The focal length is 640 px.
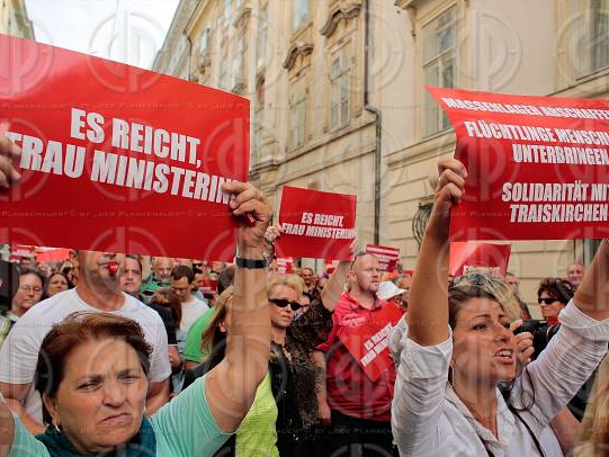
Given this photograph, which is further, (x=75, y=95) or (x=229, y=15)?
(x=229, y=15)

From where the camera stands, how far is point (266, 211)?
181 cm

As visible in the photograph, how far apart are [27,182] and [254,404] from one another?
1.48 metres

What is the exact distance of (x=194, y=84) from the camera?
1.88 metres

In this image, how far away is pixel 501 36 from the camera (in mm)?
9513

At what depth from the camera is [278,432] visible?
2.98 meters

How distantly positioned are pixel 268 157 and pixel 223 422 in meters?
18.6

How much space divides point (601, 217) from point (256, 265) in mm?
1195

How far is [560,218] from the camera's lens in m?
2.13

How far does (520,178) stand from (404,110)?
35.0 ft

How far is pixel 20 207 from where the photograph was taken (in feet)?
4.85

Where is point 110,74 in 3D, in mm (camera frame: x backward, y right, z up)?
(-1691, -509, 404)

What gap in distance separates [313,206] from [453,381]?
3.09 m

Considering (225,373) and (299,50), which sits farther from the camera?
(299,50)

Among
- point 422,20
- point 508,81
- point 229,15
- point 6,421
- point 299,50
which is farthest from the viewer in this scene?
point 229,15

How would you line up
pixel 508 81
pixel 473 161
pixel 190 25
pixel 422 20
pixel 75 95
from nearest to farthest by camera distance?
1. pixel 75 95
2. pixel 473 161
3. pixel 508 81
4. pixel 422 20
5. pixel 190 25

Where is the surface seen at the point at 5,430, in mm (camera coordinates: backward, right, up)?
(-1327, -617, -417)

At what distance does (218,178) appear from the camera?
6.10 ft

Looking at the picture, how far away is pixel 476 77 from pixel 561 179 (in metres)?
8.22

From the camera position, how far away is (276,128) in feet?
65.8

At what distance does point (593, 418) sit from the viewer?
1273mm

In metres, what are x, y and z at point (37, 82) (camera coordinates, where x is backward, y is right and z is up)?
(-1.56, -0.65, 0.35)

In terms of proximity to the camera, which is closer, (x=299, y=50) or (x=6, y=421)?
(x=6, y=421)
